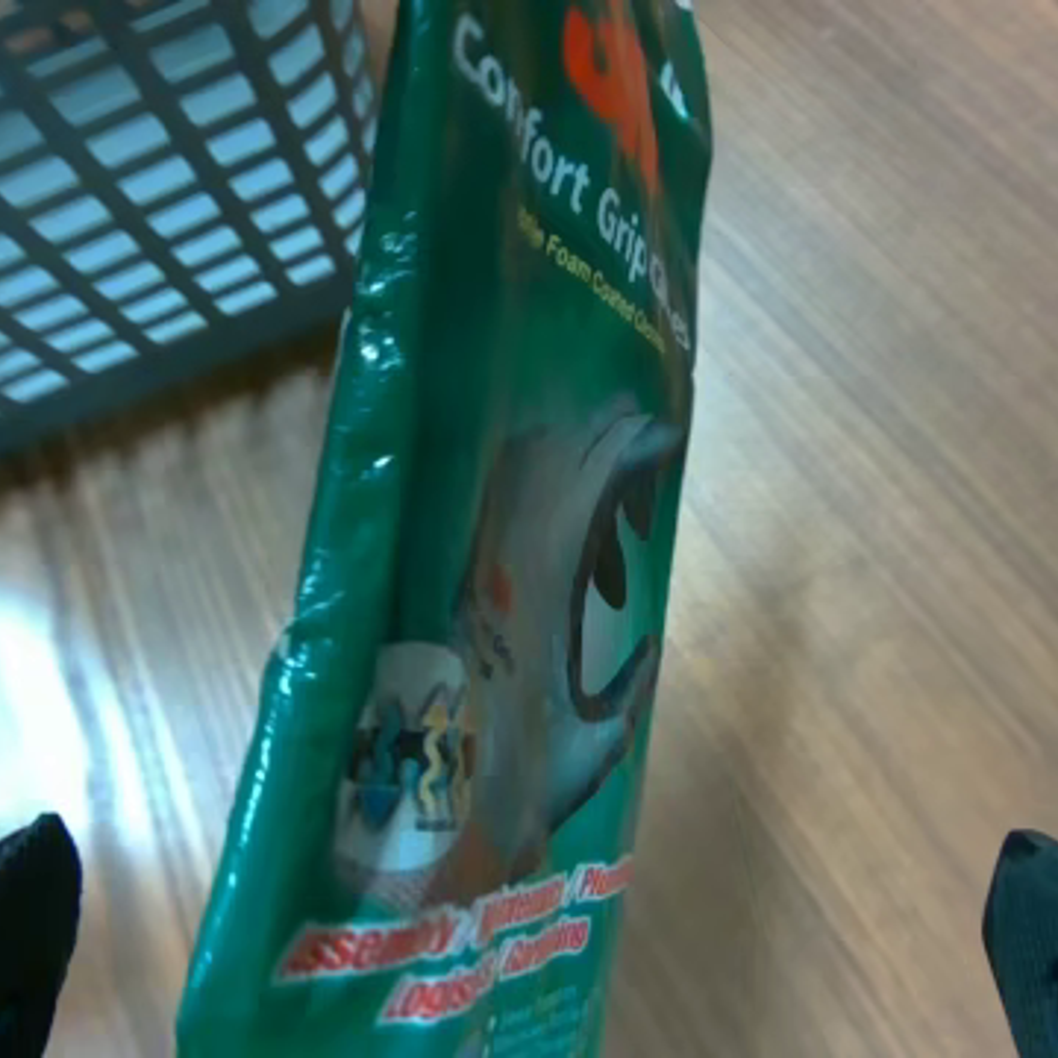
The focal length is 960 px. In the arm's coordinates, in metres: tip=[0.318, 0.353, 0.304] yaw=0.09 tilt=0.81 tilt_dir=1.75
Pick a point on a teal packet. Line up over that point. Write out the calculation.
Teal packet: at (407, 762)
Where the gripper would land: (606, 895)
Error right in the image ≈ -0.018 m
Error up in the image ≈ 0.015 m
Image right, in the arm's axes = (cos(yaw), sin(yaw)) = (cos(0.09), sin(0.09)) = (0.996, 0.090)
Image up, in the arm's axes = (-sin(yaw), cos(yaw)) = (-0.090, 0.996)
Move = error right × image right + error up × image up = -0.018 × (0.996, 0.090) + 0.015 × (-0.090, 0.996) = (-0.019, 0.013) m
Target = tip + move = (0.318, 0.353) + (-0.019, 0.013) = (0.299, 0.366) m
Distance to move = √((-0.019)² + 0.013²) = 0.023 m
Lined up before the move (within 0.02 m)? 0.023 ≥ 0.02, so no
